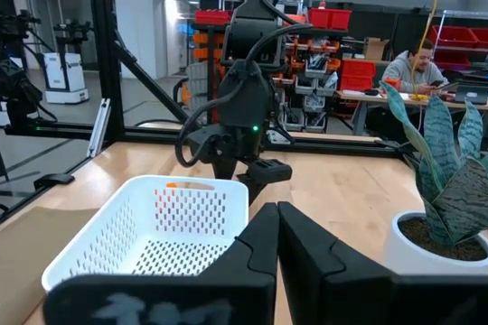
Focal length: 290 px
The side-to-side move that centers the gripper on the container at (170,220) is 0.108m left.
Compared with the jaws, the potted plant at (472,185) is off to the right.
Along the tool axis, the potted plant at (472,185) sits beyond the tool tip by 0.113m.
For the arm to point straight at the container at (170,220), its up/down shift in the gripper's own frame is 0.145m down.
Along the gripper's pointing direction, the container at (170,220) lies ahead of the fingertips by 0.229m.
